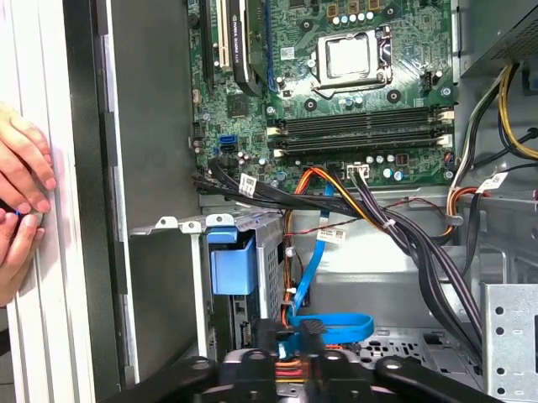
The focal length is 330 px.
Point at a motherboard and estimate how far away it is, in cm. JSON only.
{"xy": [339, 86], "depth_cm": 30.9}
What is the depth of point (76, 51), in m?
0.190
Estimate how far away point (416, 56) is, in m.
0.295
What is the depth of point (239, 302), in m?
0.202
